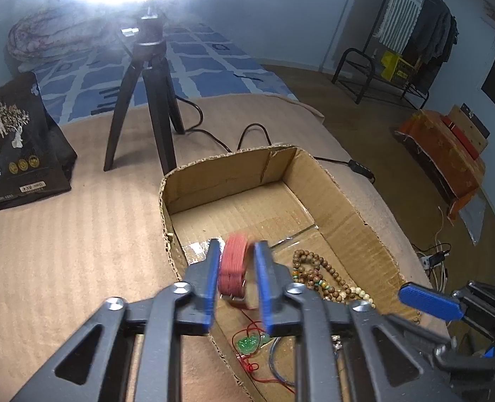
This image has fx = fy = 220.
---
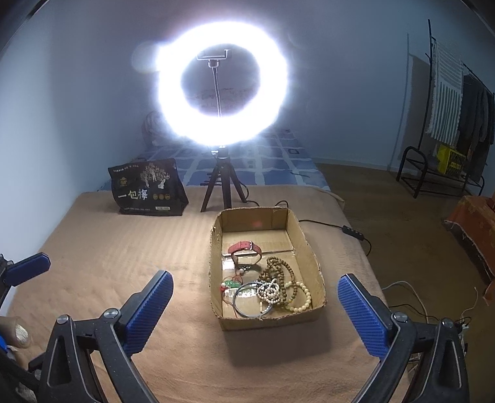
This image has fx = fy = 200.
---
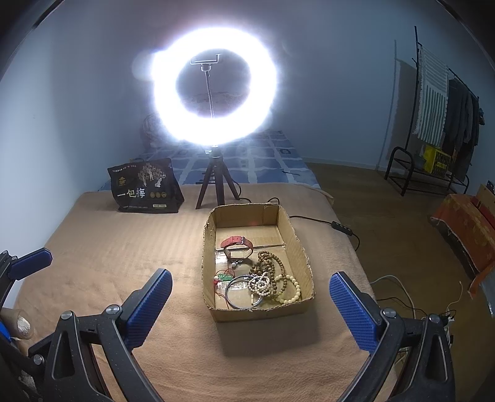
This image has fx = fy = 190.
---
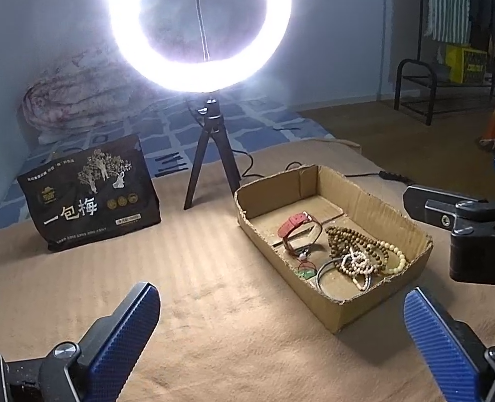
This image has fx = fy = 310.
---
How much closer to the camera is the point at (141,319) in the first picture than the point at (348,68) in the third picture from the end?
122cm.
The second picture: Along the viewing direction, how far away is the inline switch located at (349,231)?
47cm.
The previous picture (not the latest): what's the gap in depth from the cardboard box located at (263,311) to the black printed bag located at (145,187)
26cm.
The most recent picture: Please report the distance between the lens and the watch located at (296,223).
40cm.
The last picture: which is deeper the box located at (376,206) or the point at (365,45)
The point at (365,45).
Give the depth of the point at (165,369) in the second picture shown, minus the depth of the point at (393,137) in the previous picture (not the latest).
-131cm.
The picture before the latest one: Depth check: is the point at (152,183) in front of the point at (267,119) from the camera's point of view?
Yes.
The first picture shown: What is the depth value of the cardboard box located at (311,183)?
25cm.
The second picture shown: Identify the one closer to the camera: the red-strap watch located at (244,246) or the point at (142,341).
The point at (142,341).
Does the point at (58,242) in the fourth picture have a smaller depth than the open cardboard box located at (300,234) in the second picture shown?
No.
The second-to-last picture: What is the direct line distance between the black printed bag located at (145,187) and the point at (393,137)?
227cm.
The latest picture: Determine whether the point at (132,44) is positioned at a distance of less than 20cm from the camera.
No.
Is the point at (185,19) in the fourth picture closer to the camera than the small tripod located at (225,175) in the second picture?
Yes.
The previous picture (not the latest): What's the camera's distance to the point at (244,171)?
79cm.
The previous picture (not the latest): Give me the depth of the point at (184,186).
66cm.
